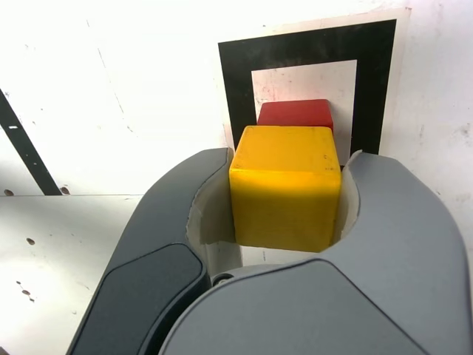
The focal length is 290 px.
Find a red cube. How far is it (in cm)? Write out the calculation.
Pixel: (295, 112)
Opposite edges: (260, 110), (330, 114)
Apparent size = √((330 - 260)² + (114 - 110)²) = 70 px
Real size ≈ 4.0 cm
Distance = focal length × real size / apparent size = 290 × 4.0 / 70 = 16.6 cm
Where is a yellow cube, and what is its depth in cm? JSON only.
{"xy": [284, 187], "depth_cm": 10.1}
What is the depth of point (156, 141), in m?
0.216
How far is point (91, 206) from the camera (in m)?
0.267
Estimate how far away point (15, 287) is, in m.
0.377
